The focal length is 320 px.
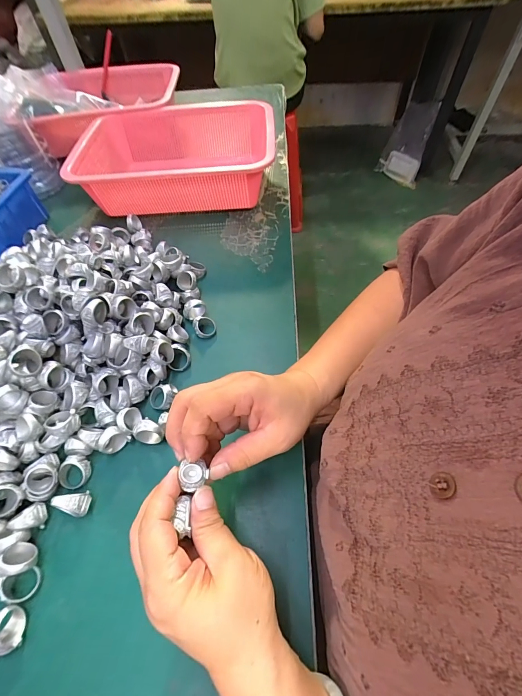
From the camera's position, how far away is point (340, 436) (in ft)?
0.759

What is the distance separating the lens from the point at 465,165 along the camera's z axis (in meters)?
1.836

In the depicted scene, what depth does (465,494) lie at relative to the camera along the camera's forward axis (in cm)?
15.2

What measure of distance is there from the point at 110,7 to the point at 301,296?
1236 mm

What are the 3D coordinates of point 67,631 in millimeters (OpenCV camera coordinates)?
(-144, 210, 238)

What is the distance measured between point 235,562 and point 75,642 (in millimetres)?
154

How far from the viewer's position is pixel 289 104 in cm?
124.2

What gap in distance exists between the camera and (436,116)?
1.672m

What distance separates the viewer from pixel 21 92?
1.929ft

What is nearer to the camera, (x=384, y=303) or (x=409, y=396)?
(x=409, y=396)

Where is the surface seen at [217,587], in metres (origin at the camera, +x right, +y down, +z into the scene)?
(-0.024, 0.135, 0.181)

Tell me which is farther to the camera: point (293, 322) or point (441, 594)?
point (293, 322)

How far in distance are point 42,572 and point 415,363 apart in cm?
32.6

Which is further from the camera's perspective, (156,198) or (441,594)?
(156,198)

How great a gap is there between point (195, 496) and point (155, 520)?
1.24 inches

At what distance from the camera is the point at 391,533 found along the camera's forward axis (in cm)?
16.6

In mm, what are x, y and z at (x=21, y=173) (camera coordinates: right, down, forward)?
(-346, -252, 464)

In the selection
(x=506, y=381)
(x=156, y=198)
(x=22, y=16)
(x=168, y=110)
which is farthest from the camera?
(x=22, y=16)

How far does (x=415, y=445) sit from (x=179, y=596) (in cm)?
15.3

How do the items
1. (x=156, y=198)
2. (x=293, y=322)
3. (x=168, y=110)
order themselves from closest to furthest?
(x=293, y=322) → (x=156, y=198) → (x=168, y=110)

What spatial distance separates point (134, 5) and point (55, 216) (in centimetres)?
110.5

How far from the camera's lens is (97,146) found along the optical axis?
20.34 inches

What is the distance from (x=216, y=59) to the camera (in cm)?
103.8
